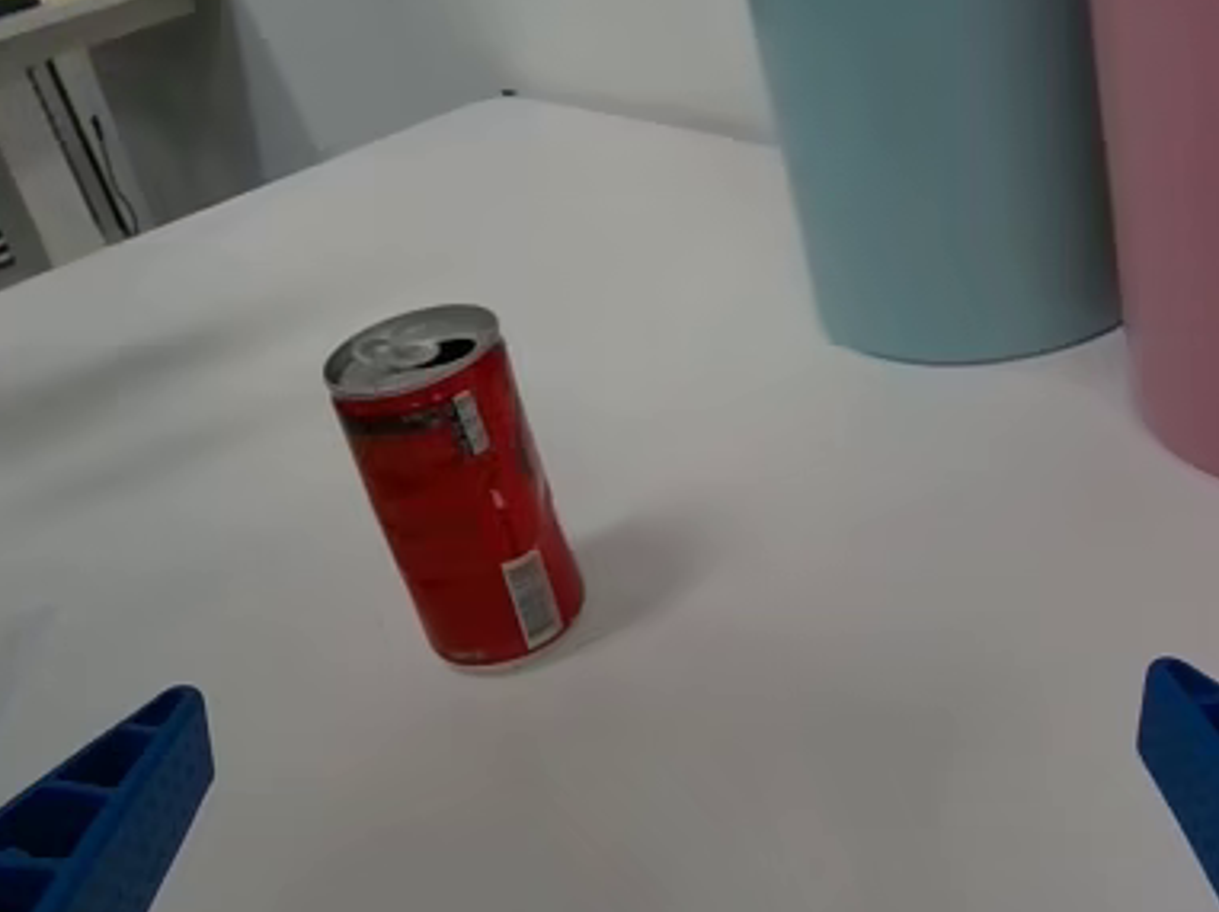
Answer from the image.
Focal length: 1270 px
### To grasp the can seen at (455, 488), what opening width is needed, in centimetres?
5.1 cm

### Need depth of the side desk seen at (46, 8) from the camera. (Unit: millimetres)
1582 mm

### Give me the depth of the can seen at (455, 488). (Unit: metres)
0.355 m

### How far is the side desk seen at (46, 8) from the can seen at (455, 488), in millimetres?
1504 mm

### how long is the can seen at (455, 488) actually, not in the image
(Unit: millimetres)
110 mm

